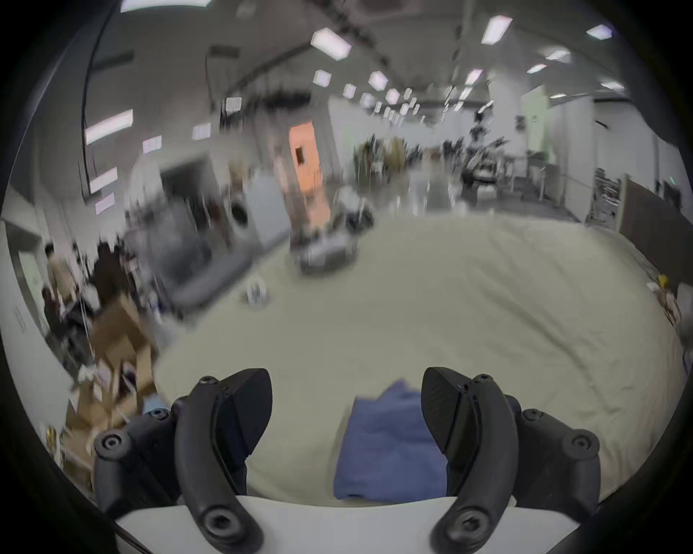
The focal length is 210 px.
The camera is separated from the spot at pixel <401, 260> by 668 millimeters.
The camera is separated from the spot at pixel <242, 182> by 1993 millimeters.
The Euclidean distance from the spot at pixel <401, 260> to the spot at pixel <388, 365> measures 396 millimeters.
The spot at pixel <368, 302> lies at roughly 526 millimeters from the camera.
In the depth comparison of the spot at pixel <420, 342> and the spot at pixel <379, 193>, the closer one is the spot at pixel <420, 342>.
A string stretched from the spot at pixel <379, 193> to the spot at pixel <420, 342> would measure 4545 millimeters.
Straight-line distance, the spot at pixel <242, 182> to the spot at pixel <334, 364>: 2361 millimeters.
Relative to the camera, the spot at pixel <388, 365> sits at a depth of 358 millimeters.
